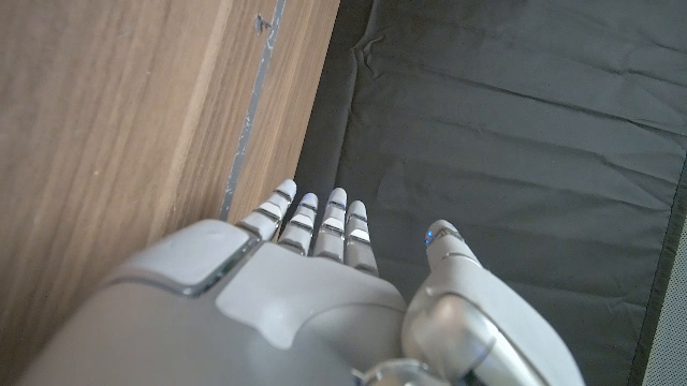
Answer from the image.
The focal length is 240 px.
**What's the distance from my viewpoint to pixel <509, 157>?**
approx. 50.0 centimetres

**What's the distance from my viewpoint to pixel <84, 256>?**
approx. 11.1 centimetres

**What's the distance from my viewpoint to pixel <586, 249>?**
approx. 51.1 centimetres

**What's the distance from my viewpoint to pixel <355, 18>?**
approx. 49.7 centimetres

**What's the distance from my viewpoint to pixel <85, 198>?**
approx. 10.5 centimetres

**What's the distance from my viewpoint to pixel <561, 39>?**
approx. 50.3 centimetres

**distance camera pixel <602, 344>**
approx. 51.8 centimetres

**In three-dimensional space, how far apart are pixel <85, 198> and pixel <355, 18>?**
approx. 54.2 centimetres

